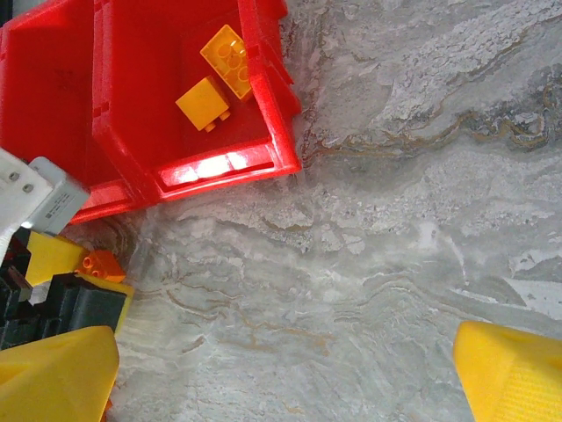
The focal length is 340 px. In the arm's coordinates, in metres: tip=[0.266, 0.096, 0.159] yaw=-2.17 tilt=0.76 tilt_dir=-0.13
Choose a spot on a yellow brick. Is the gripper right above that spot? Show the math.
Yellow brick: pixel (204, 103)
Spot straight below the gripper: (374, 309)
Offset right in the image ≈ -0.113 m
Offset up in the image ≈ 0.158 m
Image right, in the arm's axes = (cos(yaw), sin(yaw)) = (cos(-2.17), sin(-2.17)) = (-0.564, -0.826)
Image up, in the arm's axes = (-sin(yaw), cos(yaw)) = (0.826, -0.564)
Move = offset right × image right + offset up × image up = -0.113 × (-0.564, -0.826) + 0.158 × (0.826, -0.564) = (0.194, 0.004) m
Goal = tip + move = (0.266, 0.096) + (0.194, 0.004) = (0.460, 0.100) m
Distance to move = √(0.194² + 0.004²) = 0.194 m
Lined up (within 0.02 m)? 0.194 ≥ 0.02, so no
